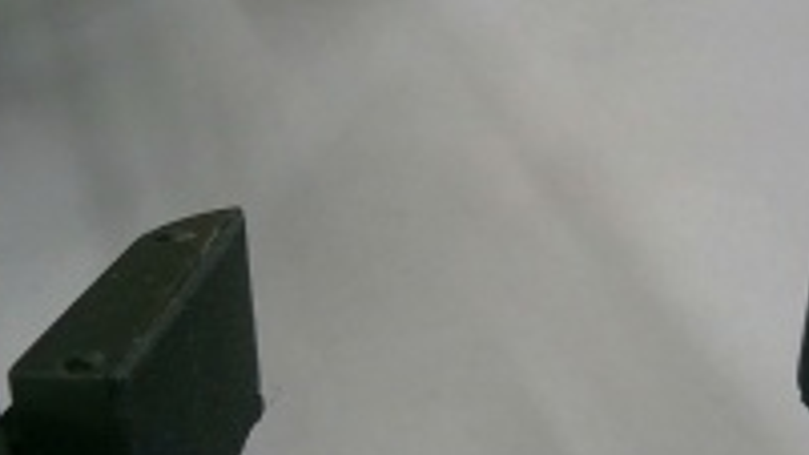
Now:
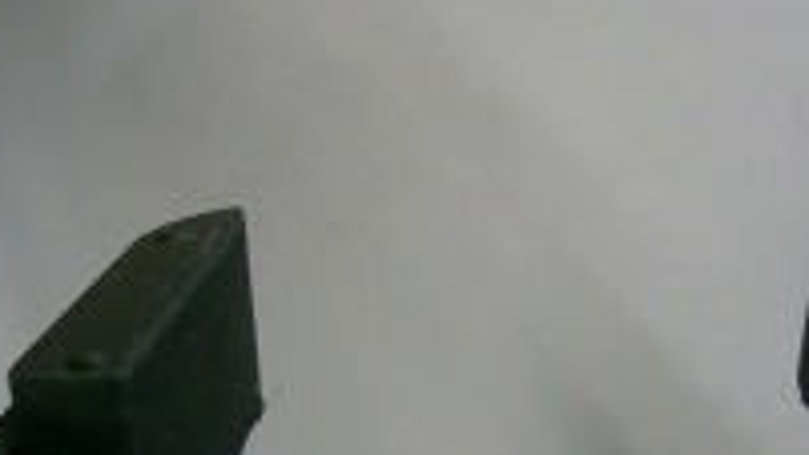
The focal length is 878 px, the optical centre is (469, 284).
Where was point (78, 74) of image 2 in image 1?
[189, 175]
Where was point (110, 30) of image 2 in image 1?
[224, 129]
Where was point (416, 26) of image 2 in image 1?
[534, 180]
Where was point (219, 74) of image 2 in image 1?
[331, 201]
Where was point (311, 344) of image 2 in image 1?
out of view
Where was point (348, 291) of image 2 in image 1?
out of view
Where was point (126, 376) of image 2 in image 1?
on the gripper
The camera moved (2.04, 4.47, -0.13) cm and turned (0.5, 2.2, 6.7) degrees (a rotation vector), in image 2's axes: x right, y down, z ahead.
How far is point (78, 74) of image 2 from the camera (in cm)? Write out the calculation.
Match in image 1: (189, 175)
Lens distortion: small
Corrected for the turn = (189, 175) rotated by (-0.5, -2.2, -6.7) degrees = (141, 217)
Shift in y = 217 - 74 = 143 px
Pixels from centre = 217 - 284 = -67 px
Depth = (focal length · move down - pixels from centre · move ahead) / shift = (878 · 4.47 - (-67) · (-0.13)) / 143 = (3924.66 - 8.71) / 143 = 3915.95 / 143 = 27.4 cm
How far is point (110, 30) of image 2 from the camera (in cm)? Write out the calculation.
Match in image 1: (224, 129)
Lens distortion: small
Corrected for the turn = (224, 129) rotated by (-0.5, -2.2, -6.7) degrees = (171, 167)
Shift in y = 167 - 30 = 137 px
Pixels from centre = 167 - 284 = -117 px
Depth = (focal length · move down - pixels from centre · move ahead) / shift = (878 · 4.47 - (-117) · (-0.13)) / 137 = (3924.66 - 15.21) / 137 = 3909.45 / 137 = 28.5 cm
